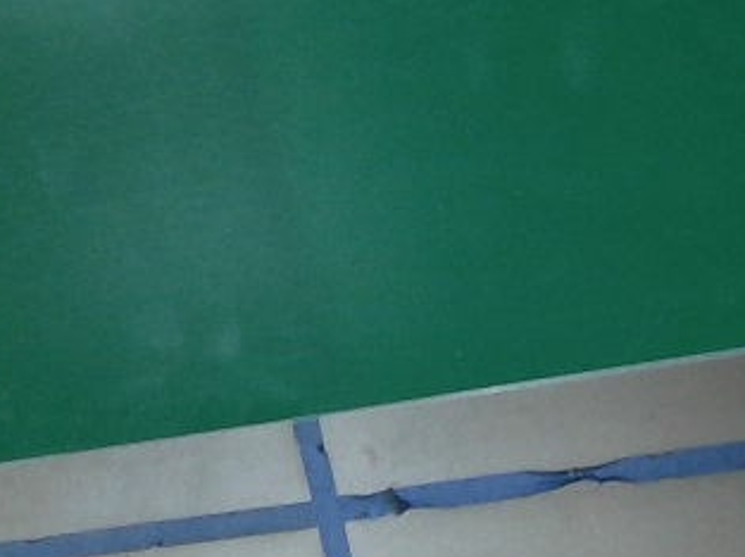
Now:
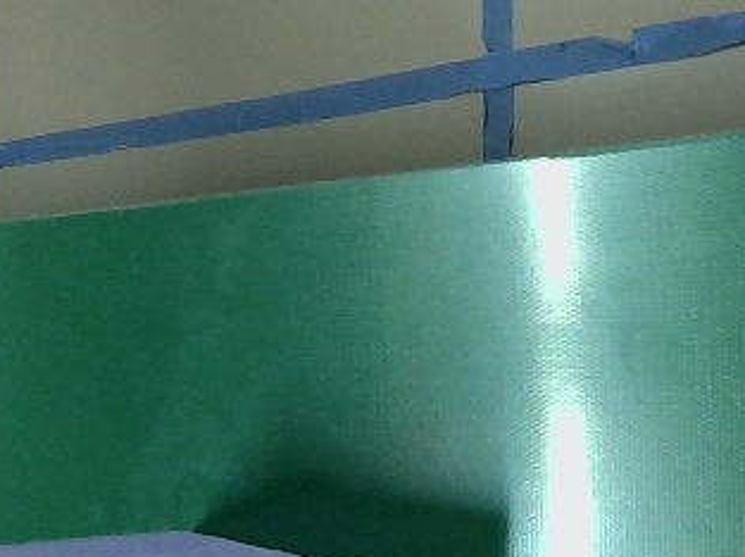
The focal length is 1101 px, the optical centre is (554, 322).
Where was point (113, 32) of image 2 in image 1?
out of view
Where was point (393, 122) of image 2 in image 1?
out of view
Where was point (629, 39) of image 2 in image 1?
out of view
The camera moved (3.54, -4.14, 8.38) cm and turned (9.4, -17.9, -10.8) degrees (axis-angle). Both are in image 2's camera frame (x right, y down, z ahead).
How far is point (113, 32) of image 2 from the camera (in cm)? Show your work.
Same point in image 1: out of view, so can't triangulate
Depth ≈ 39.3 cm
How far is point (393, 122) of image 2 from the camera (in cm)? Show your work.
Same point in image 1: out of view, so can't triangulate
Depth ≈ 32.8 cm
